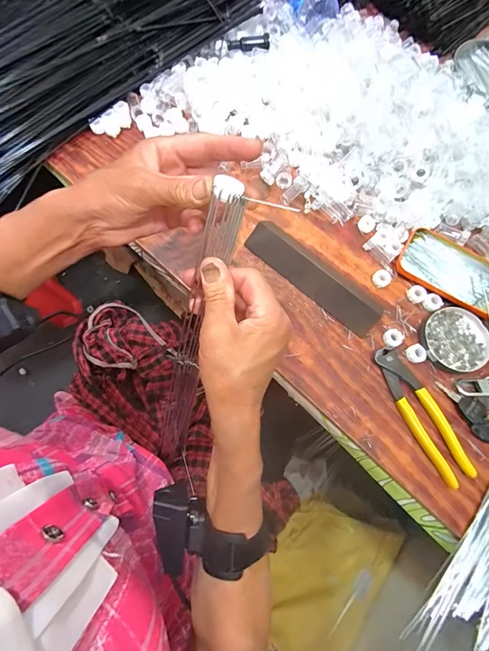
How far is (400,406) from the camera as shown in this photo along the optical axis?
1.306ft

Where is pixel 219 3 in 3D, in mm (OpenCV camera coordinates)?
(-39, -512, 535)

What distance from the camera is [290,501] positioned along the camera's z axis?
54.7cm

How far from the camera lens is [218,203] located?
23.6 cm

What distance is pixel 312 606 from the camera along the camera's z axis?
33.74 inches

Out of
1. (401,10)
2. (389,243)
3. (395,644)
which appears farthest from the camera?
(395,644)

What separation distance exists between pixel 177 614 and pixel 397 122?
70.1cm

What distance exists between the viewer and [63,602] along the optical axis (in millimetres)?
187

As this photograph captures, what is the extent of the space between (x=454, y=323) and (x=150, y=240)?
0.408 m

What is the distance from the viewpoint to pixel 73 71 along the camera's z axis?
48.0 cm

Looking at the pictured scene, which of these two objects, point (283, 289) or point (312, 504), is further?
point (312, 504)

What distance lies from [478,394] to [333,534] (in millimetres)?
665

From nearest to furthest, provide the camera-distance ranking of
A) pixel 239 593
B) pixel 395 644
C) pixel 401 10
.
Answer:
1. pixel 239 593
2. pixel 401 10
3. pixel 395 644

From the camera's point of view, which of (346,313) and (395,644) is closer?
(346,313)

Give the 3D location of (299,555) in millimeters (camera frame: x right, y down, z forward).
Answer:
(142, 598, 872)

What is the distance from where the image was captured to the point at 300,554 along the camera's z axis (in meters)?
0.871

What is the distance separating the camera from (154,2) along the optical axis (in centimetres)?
50.8

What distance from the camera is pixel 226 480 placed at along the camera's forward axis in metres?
0.259

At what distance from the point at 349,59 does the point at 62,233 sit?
50.8cm

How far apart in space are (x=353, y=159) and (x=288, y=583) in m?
0.988

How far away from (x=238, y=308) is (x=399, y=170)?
1.147 feet

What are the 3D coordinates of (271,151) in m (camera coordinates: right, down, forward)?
(0.039, -0.253, 0.489)

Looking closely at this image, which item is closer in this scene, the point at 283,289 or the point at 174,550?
the point at 174,550
